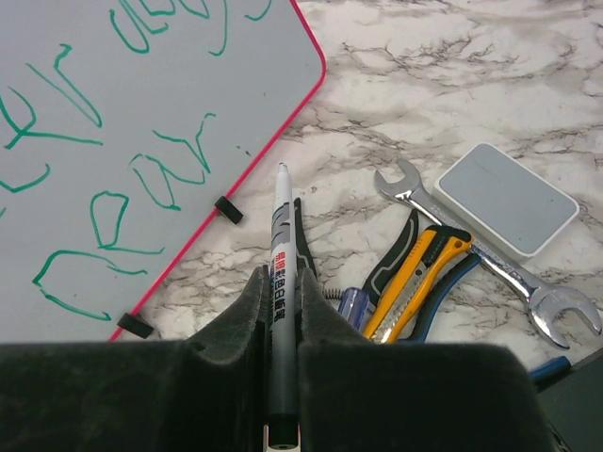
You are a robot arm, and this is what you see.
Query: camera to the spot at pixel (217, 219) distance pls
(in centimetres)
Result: 39.5 cm, roughly.
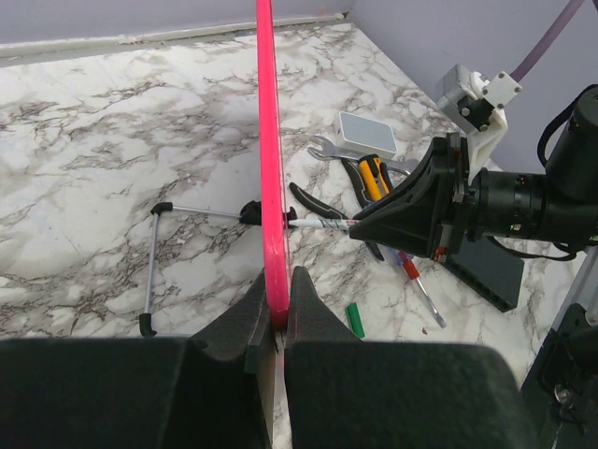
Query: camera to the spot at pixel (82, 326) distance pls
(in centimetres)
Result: 32.8 cm, roughly.
